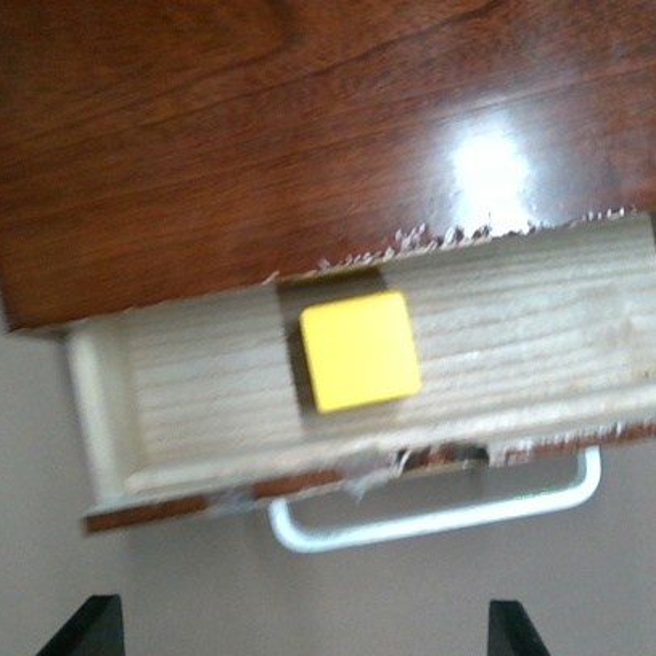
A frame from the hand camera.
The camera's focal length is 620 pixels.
(1) Looking at this image, which object is closer to the gripper's fingertips: the yellow block at (357, 338) or the drawer at (615, 328)?
Solution: The yellow block
(2) Find the drawer at (615, 328) in the image. Is the handle to the right or left of it?
Solution: Left
(3) Regarding the picture, is the drawer at (615, 328) down or up from the handle?
Solution: Up
(4) moving the gripper 0.27 m forward: do the fingertips end up short of the handle? Reply YES or NO.
Solution: NO
